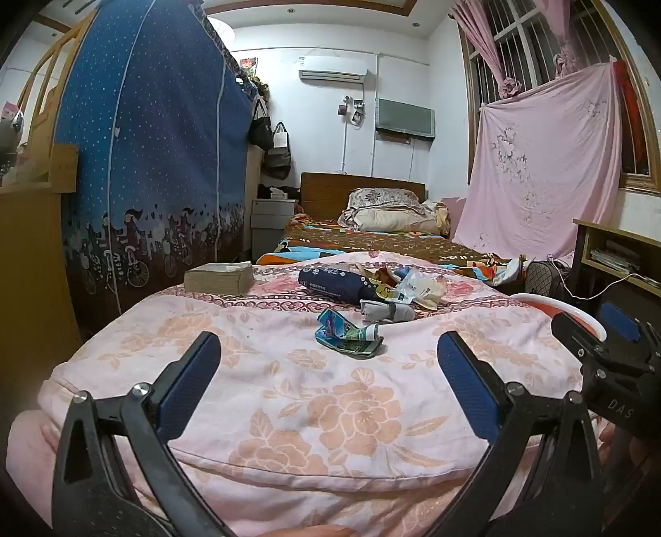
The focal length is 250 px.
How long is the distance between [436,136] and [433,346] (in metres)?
3.022

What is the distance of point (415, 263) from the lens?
515 mm

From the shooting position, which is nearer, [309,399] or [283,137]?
[309,399]

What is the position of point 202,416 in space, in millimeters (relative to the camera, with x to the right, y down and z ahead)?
(-80, 99, 127)

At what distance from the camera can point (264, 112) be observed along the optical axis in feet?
6.830

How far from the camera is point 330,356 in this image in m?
0.224

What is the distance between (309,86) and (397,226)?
1.957m

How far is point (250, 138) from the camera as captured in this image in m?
1.896

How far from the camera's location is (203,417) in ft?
0.418

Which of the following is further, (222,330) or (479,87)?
(479,87)

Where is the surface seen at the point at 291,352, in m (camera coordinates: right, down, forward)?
(-0.032, 0.082, 0.225)

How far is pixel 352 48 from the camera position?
92.11 inches

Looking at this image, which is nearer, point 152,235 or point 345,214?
point 152,235

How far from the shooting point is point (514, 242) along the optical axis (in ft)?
4.322

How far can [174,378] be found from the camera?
0.224 ft

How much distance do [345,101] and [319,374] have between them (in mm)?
3073

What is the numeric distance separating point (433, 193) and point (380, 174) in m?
0.649

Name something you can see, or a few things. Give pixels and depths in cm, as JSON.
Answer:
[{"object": "quilt", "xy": [289, 393], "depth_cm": 15.8}, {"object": "wrapper", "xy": [347, 337], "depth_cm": 23.2}]
